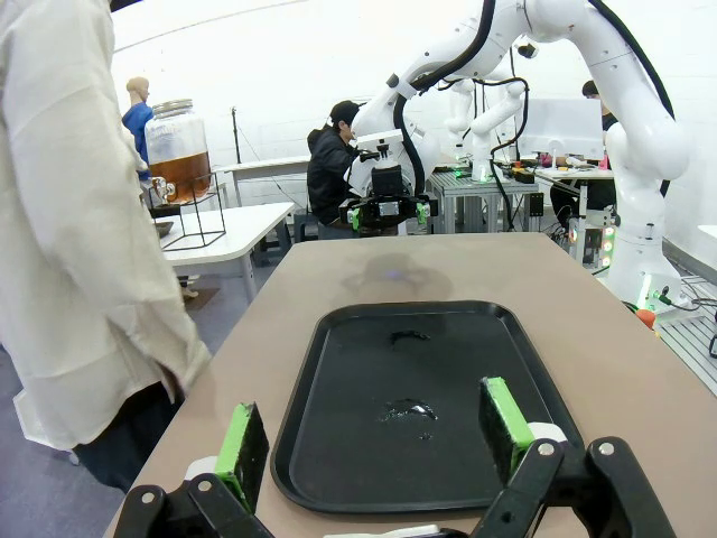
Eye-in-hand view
<question>Determine whether the spot at pixel [645, 140] is positioned farther from the camera than the spot at pixel [303, 126].</question>
<answer>No</answer>
<question>Who's closer to the camera, the spot at pixel [316, 55] or the spot at pixel [580, 474]?</question>
<answer>The spot at pixel [580, 474] is closer.</answer>
<question>Between the spot at pixel [316, 55] and the spot at pixel [593, 373], what's the distance?</question>
<answer>400.2 cm or so.</answer>
<question>From the camera's point of view, is the spot at pixel [593, 373] more than 80 cm away?</question>
<answer>No</answer>
<question>Seen from the camera, which is farther off, the spot at pixel [457, 259] or the spot at pixel [629, 391]?</question>
<answer>It's the spot at pixel [457, 259].</answer>
<question>Distance, the spot at pixel [629, 391] to the spot at pixel [645, 140]?</question>
<answer>The distance is about 47.9 cm.</answer>
